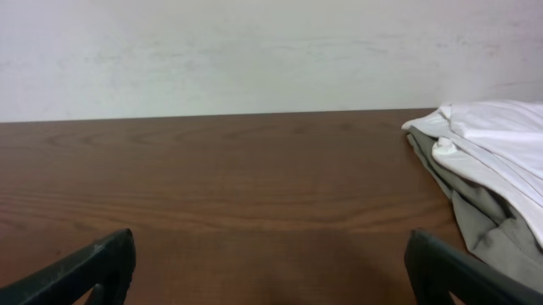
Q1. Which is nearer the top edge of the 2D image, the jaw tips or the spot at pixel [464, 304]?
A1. the jaw tips

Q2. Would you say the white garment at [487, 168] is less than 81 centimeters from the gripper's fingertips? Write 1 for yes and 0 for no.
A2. 1

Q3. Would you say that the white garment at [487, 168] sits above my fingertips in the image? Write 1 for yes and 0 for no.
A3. 1

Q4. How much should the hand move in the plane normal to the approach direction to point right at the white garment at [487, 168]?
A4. 25.6 centimeters to the right and 8.0 centimeters down

